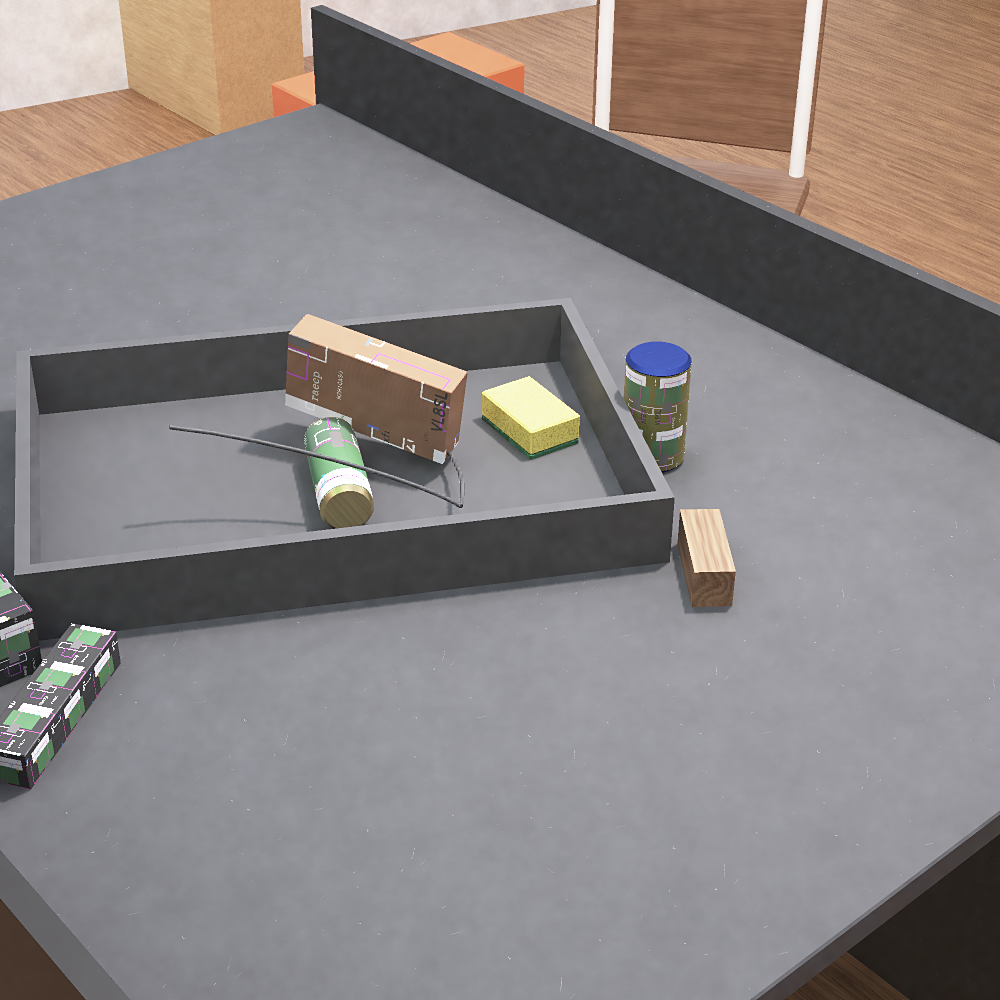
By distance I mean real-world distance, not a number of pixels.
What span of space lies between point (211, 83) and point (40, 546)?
308.5 centimetres

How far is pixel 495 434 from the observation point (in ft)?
6.227

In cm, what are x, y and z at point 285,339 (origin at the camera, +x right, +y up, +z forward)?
(-23.1, 17.3, 193.6)

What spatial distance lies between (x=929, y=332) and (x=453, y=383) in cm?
52.6

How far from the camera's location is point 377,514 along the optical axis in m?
1.775

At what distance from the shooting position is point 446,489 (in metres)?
1.812

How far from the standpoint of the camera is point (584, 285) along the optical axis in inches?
85.92

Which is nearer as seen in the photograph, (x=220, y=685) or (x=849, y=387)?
(x=220, y=685)

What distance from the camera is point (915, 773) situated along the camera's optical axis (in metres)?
1.480

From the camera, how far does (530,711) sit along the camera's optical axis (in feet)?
5.052

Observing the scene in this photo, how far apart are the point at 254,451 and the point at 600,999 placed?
0.782 m

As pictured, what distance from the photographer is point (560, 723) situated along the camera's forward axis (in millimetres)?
1528

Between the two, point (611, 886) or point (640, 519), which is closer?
point (611, 886)

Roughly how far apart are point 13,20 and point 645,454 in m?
3.493

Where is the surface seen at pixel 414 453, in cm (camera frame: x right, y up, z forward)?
(-8.7, 4.7, 183.0)

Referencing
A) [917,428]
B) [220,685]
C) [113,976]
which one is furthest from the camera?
[917,428]

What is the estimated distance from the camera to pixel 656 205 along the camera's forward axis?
7.119 ft
